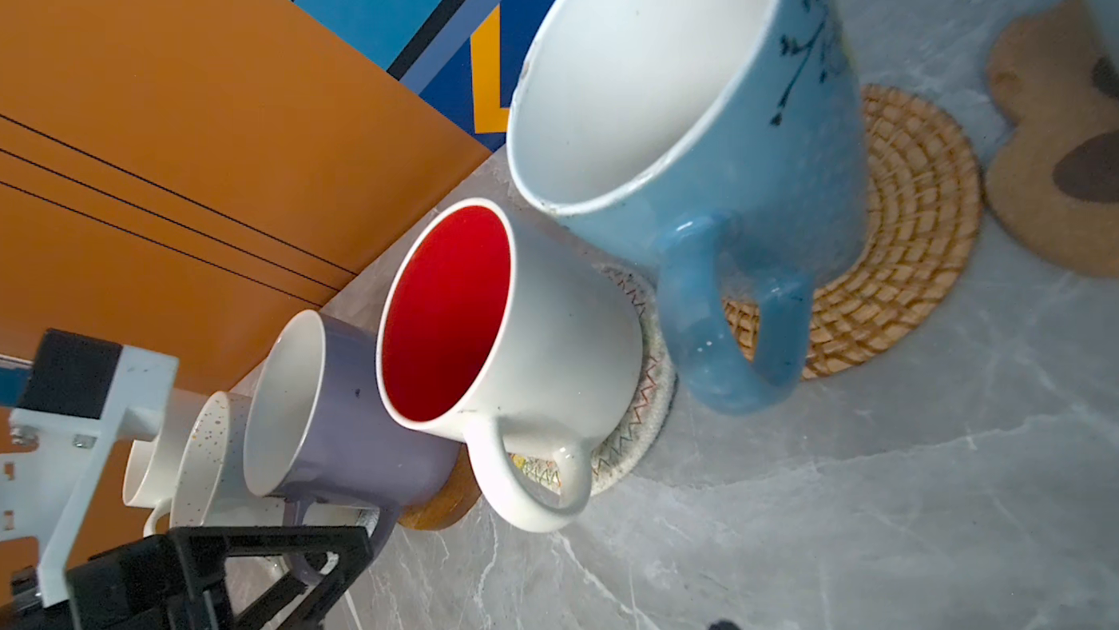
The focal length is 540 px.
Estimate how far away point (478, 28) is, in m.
0.336
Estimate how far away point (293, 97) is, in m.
0.369
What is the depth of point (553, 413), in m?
0.196
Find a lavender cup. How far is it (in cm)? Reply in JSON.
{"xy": [324, 446], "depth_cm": 23.7}
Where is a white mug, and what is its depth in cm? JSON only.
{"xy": [510, 332], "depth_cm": 17.4}
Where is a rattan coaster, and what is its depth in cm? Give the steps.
Pixel: (872, 306)
Opposite edges: (875, 355), (933, 105)
Size in pixels = √((933 − 875)² + (355 − 105)²) = 257 px
Actual size ≈ 8.1 cm
Depth = focal length × actual size ÷ size in pixels = 540 × 8.1 ÷ 257 = 17.0 cm
